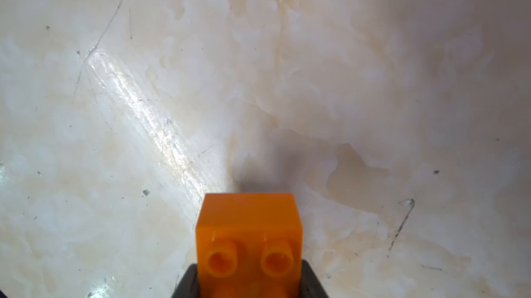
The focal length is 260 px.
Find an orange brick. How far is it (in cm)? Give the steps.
Position in the image: (249, 228)
Endpoints: (198, 278), (299, 278)
Span in the image = 299 - 198 = 101 px
Real span ≈ 3.2 cm
Distance = focal length * real span / span in the image = 260 * 3.2 / 101 = 8.2 cm
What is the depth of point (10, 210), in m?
0.150
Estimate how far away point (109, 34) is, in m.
0.127
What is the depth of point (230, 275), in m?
0.081
